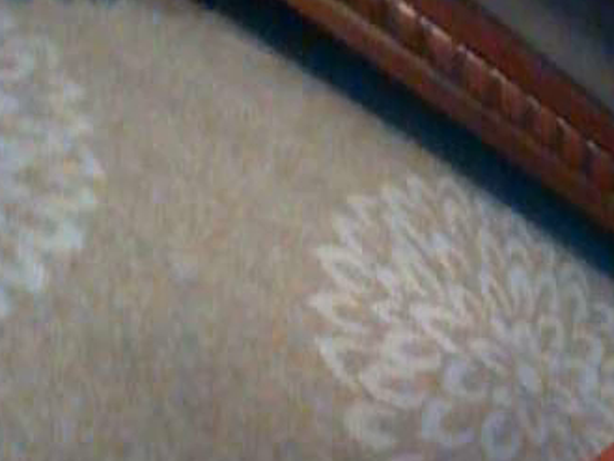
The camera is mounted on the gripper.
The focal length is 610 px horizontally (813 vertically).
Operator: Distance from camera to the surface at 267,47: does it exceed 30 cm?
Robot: Yes
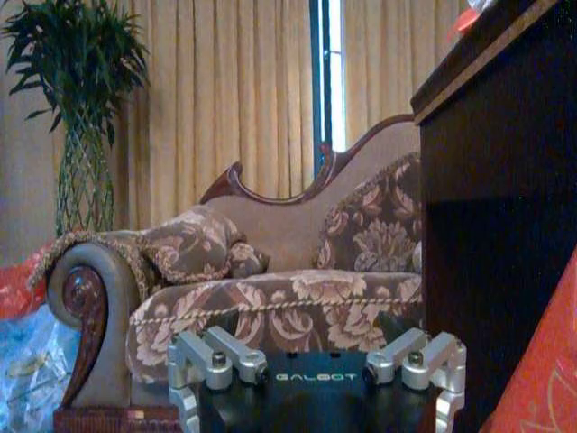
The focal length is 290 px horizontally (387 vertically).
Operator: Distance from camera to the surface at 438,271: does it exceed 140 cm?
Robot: No
